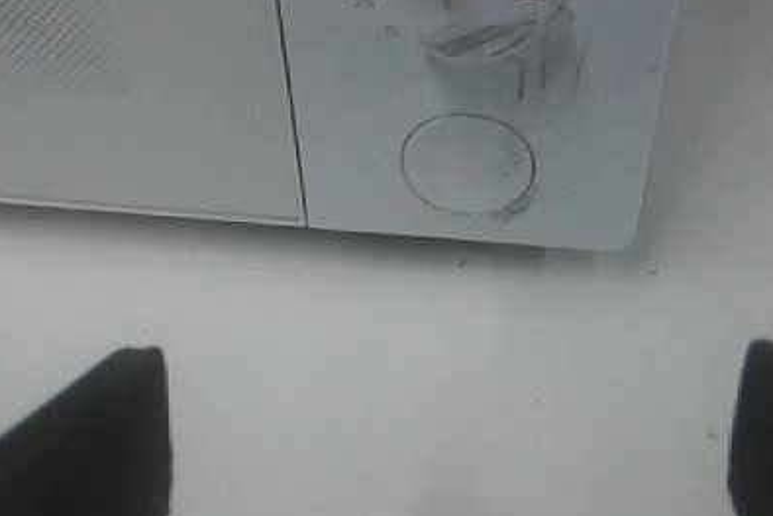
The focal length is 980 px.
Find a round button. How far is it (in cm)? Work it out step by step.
Location: (465, 163)
Endpoints: (403, 164), (534, 164)
Size in the image = 534 - 403 = 131 px
True size ≈ 3.5 cm
Depth = focal length * true size / size in the image = 980 * 3.5 / 131 = 26.2 cm
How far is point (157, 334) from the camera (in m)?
0.275
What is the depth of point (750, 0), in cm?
42.6
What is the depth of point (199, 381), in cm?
26.2
